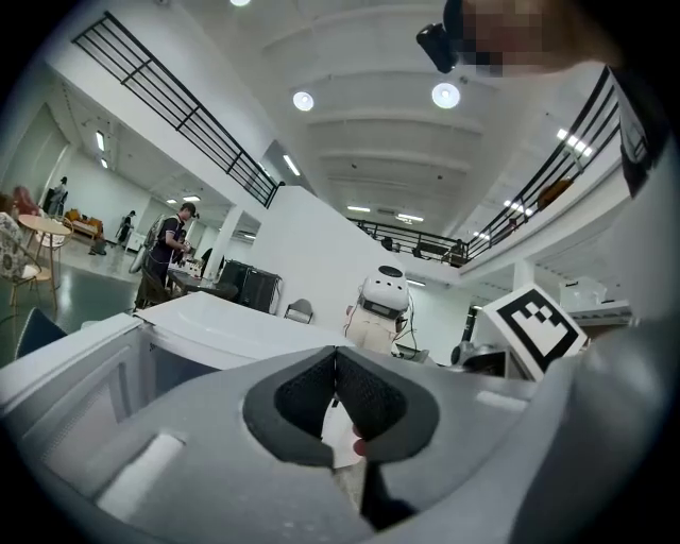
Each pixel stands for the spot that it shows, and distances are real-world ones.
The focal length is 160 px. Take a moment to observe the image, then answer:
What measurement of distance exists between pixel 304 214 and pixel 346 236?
123.5 centimetres

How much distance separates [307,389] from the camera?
0.250ft

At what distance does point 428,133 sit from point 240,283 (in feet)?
19.501

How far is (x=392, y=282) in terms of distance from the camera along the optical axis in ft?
3.242

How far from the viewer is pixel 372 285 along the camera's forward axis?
0.992 meters

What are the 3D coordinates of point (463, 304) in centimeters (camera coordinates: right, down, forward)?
(416.8, 113.7, 453.6)

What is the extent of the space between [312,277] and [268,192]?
3.022m

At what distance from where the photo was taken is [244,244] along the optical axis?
15.615 ft

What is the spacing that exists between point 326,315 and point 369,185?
5.158 metres

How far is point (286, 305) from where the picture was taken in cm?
324.2

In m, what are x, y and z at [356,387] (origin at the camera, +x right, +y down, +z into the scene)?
(0.010, 0.070, 0.083)

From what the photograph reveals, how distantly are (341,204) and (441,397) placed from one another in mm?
7557

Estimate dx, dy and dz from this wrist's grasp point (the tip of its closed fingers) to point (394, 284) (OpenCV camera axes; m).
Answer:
(0.342, 0.033, 0.870)

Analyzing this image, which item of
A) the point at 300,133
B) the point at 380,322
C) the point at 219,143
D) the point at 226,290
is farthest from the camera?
the point at 300,133

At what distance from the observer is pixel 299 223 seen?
3669 mm

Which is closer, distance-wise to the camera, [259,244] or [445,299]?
[259,244]

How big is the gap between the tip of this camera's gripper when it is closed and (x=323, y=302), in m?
3.098

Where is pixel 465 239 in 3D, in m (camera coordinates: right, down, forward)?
(4.932, -1.209, 5.257)

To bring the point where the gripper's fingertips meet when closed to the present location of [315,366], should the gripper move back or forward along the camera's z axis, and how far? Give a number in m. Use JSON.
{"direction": "back", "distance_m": 0.024}

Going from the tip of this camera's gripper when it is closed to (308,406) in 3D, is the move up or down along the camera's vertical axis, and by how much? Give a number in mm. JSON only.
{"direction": "down", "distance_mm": 24}

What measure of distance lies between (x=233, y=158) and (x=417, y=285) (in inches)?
251.72

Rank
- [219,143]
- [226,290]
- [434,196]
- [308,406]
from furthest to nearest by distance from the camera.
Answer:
1. [434,196]
2. [219,143]
3. [226,290]
4. [308,406]

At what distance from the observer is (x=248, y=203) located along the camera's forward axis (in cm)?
359.0

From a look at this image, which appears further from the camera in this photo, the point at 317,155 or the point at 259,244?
the point at 317,155

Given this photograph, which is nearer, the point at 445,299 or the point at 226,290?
the point at 226,290

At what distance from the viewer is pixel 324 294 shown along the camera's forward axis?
3.168m

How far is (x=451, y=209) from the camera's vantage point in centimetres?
528.8
